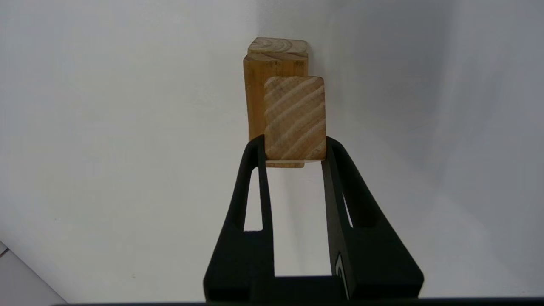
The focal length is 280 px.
Camera-to-point at (454, 228) range?
Answer: 22 centimetres.
Give me the range from the camera to the point at (4, 208).
Answer: 30 centimetres.
Is the point at (460, 150) nearer than 40 centimetres to the camera or not?
Answer: Yes.
If I drew a straight line from the point at (454, 228) to the point at (377, 174), how long would it be?
Answer: 8 centimetres.
Where along the depth axis is the point at (377, 174), counting from the camera?
Answer: 20 centimetres.
Check whether the distance from the camera to the point at (471, 194) is below 40 centimetres.
Answer: Yes.
